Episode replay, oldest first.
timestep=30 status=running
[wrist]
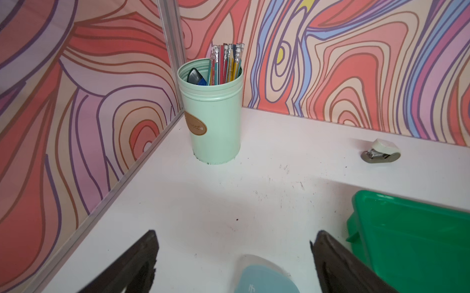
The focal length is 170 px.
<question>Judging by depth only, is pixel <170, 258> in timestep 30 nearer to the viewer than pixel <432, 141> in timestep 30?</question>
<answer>yes</answer>
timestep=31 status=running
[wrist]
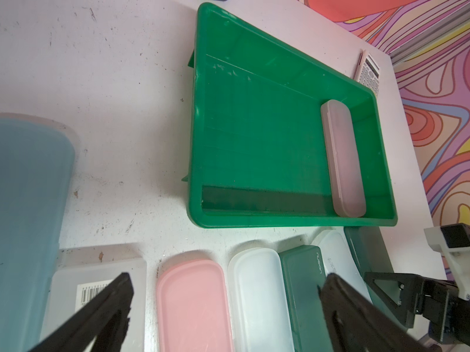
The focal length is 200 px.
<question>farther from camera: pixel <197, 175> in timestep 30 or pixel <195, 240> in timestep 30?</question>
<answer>pixel <197, 175> in timestep 30</answer>
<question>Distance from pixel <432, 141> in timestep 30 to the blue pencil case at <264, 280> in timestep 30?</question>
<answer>0.552m</answer>
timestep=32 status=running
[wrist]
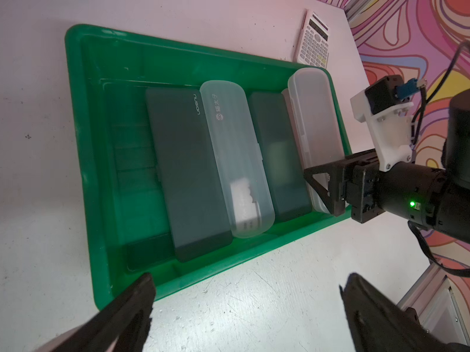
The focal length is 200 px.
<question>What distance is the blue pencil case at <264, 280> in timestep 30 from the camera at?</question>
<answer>0.200m</answer>
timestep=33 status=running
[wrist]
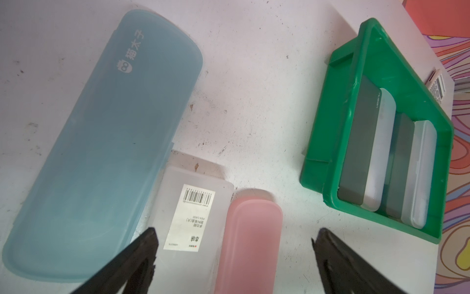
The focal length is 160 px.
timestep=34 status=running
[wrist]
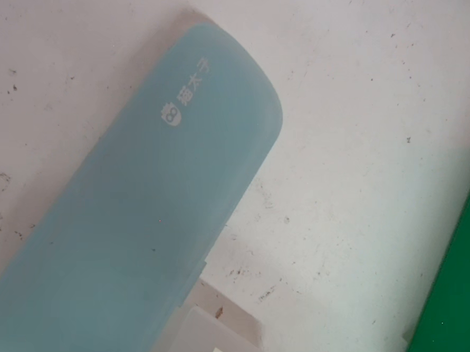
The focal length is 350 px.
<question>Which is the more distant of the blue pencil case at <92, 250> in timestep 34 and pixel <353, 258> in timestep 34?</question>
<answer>pixel <353, 258> in timestep 34</answer>
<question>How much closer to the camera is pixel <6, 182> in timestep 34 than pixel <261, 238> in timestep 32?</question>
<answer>0.110m</answer>
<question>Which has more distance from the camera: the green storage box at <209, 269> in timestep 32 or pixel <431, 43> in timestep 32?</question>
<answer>pixel <431, 43> in timestep 32</answer>
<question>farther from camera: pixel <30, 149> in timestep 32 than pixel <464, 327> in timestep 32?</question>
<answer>no</answer>
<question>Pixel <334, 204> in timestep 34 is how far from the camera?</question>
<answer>0.257m</answer>
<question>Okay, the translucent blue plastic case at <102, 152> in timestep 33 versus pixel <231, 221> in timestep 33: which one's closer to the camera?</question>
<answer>the translucent blue plastic case at <102, 152> in timestep 33</answer>
